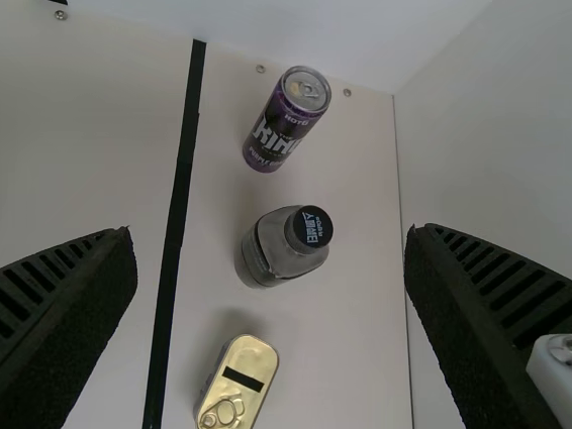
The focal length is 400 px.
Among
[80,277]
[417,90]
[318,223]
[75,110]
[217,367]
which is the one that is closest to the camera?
[80,277]

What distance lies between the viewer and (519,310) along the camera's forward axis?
0.07m

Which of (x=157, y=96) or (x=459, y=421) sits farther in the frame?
(x=157, y=96)

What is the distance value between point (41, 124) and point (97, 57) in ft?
0.37

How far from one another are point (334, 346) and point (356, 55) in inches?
15.88

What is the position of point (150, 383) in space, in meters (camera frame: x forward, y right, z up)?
(0.407, -0.138, -0.172)

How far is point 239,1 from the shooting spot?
48.9 cm

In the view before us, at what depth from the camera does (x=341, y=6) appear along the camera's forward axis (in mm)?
490

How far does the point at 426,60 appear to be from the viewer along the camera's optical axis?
1.865ft

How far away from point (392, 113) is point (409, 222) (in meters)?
0.19

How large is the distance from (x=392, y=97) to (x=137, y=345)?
520 mm

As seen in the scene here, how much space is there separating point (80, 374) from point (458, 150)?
493 mm

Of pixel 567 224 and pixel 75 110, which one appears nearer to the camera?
pixel 567 224

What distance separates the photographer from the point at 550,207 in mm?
362

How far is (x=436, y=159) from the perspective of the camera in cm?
52.7

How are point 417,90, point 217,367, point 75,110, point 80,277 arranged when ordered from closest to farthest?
point 80,277
point 217,367
point 75,110
point 417,90

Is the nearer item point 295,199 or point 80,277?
point 80,277

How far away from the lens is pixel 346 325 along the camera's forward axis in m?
0.50

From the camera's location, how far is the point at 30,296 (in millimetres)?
84

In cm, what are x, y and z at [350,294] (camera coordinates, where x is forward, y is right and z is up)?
(51.4, 8.4, -10.4)

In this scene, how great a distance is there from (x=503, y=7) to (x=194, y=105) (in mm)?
392

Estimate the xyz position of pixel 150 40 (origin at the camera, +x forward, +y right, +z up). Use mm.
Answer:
(523, -179, 229)

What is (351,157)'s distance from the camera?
0.58 m
